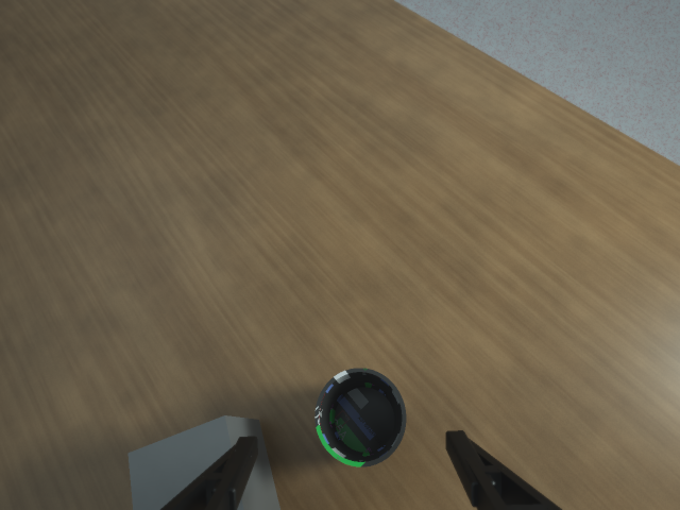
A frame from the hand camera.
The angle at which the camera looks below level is 64 degrees.
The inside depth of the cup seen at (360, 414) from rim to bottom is 5.1 cm.
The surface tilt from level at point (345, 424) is 0 degrees.
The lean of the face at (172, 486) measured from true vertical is 90 degrees.
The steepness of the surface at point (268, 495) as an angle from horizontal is 90 degrees.
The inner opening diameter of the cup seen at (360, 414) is 4.4 cm.
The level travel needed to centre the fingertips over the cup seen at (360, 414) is 1.2 cm.
